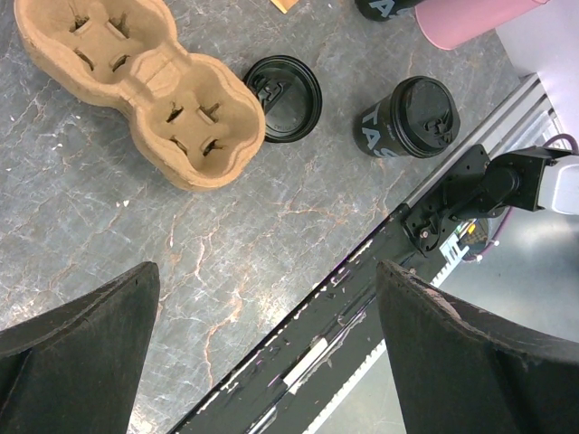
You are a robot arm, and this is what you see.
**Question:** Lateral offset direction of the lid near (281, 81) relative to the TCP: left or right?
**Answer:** My answer: right.

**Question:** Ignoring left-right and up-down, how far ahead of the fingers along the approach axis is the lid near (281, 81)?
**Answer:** 310 mm in the pointing direction.

